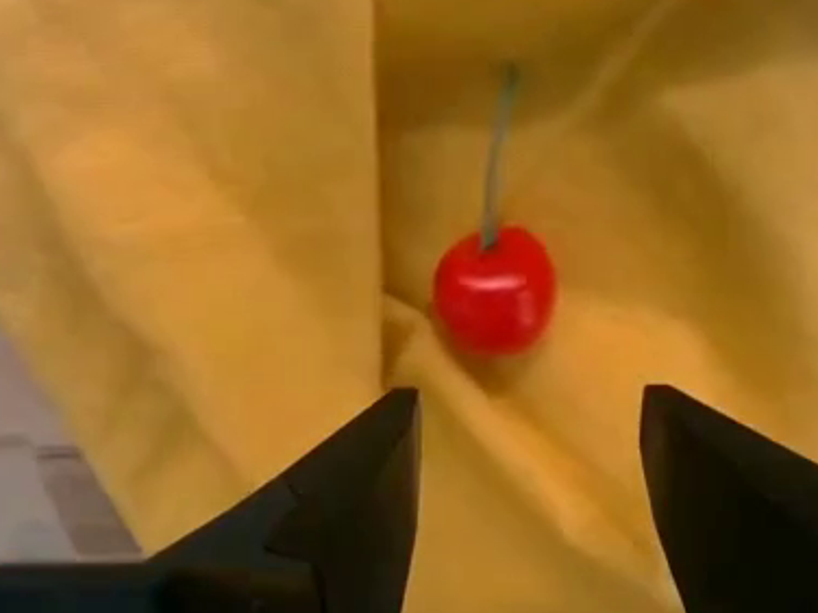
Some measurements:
The sideways correction needed to align the end effector with the red cherry is 0.6 centimetres to the left.
The gap between the jaw tips and the yellow cloth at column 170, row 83 is about 8.2 centimetres.
The red cherry lies ahead of the gripper tips, along the gripper axis, by 3.0 centimetres.
To face the red cherry head-on, the arm should shift in its camera frame up.
